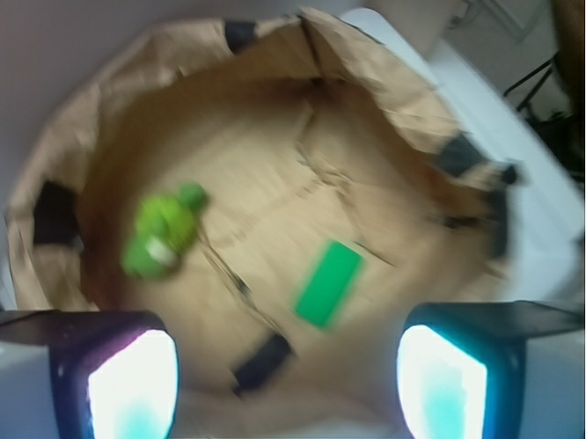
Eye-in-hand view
Figure out whether the point at (377, 128) or the point at (266, 56) is nearer the camera.
[A] the point at (377, 128) [B] the point at (266, 56)

B

what is the distance from camera to the point at (258, 230) minus the distance to the point at (181, 37)
[A] 11.3 centimetres [B] 4.8 centimetres [C] 7.3 centimetres [D] 3.1 centimetres

C

I want to know how far the point at (301, 242) is from the camera.
[A] 44.8 centimetres [B] 24.0 centimetres [C] 6.9 centimetres [D] 12.9 centimetres

B

From where this photo was taken, how far away is the point at (360, 15)?
[A] 44.6 centimetres [B] 9.2 centimetres [C] 26.4 centimetres [D] 15.6 centimetres

C

The point at (181, 37) is how far from the point at (360, 15)?
[A] 103.7 centimetres [B] 58.0 centimetres [C] 32.4 centimetres [D] 18.1 centimetres

D

